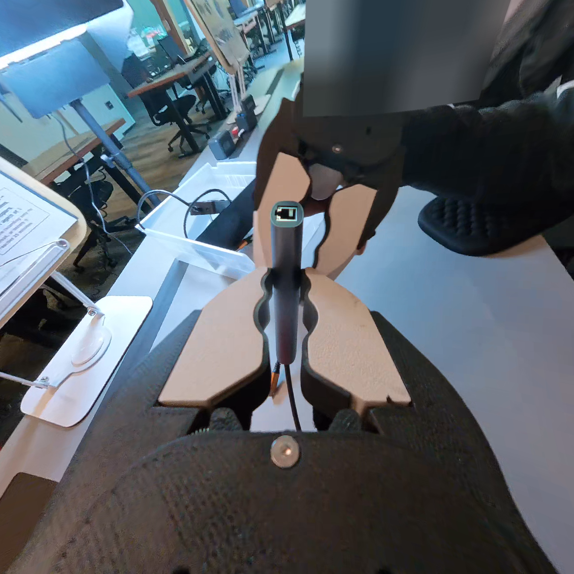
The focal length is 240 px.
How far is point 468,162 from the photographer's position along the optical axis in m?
0.258

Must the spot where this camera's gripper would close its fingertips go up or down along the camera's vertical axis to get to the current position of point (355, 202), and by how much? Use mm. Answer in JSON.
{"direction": "up", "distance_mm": 47}

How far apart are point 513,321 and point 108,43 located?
794mm

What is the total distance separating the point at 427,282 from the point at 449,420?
29.8cm

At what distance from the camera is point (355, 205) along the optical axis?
16.0 cm

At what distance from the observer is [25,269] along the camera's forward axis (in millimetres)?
321

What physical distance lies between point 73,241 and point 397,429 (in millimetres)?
491

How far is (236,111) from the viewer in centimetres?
100.4

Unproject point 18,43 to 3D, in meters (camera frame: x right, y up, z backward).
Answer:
(-0.312, 0.283, -0.280)

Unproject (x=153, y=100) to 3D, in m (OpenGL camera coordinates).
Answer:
(-1.572, 2.207, -2.842)

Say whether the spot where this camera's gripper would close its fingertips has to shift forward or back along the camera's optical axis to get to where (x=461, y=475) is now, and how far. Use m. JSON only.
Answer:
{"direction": "back", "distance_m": 0.094}

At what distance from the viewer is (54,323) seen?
164.5 centimetres

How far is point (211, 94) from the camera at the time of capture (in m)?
3.407

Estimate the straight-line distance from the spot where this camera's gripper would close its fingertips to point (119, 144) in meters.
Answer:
2.256

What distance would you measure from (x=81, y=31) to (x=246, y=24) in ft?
17.353

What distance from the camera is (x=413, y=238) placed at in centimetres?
36.7

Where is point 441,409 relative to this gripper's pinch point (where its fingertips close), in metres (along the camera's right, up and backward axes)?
(0.040, -0.040, 0.083)

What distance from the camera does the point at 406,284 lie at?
32.5 centimetres

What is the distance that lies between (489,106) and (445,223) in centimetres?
76.2

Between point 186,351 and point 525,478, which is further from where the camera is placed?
point 525,478

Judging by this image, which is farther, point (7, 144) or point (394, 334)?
point (7, 144)

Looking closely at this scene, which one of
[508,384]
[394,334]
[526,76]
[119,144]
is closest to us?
[394,334]

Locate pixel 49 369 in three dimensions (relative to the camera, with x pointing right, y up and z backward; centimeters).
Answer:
(-42.3, -14.7, -42.9)

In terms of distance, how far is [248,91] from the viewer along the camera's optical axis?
1246 mm

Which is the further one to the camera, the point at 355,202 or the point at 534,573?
the point at 355,202

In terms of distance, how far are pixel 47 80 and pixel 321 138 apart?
675 mm

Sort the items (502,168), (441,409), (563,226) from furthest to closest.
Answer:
1. (563,226)
2. (502,168)
3. (441,409)
